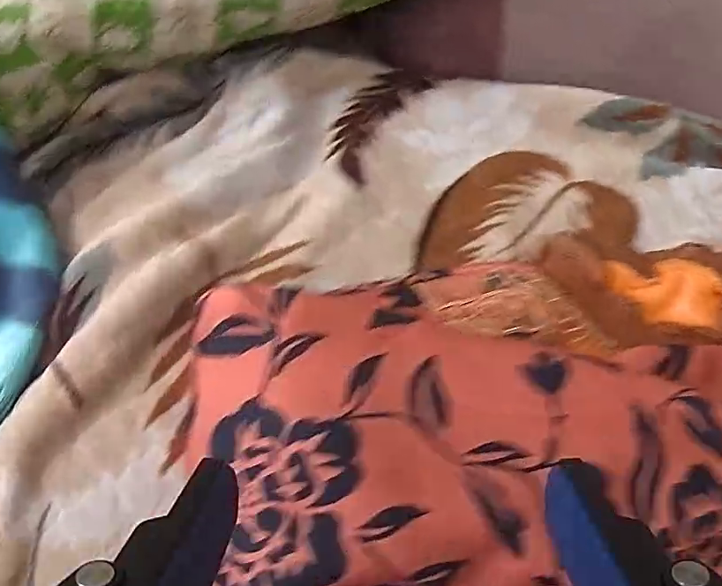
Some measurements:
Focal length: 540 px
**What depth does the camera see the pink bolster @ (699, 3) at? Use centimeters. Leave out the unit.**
33.1

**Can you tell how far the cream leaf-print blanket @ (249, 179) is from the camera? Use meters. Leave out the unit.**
0.315

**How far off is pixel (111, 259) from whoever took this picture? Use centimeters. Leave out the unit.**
27.7

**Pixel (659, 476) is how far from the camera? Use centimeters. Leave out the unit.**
18.3

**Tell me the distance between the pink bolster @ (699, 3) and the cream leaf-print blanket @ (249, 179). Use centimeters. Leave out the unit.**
37.9

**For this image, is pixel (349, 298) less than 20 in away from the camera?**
Yep

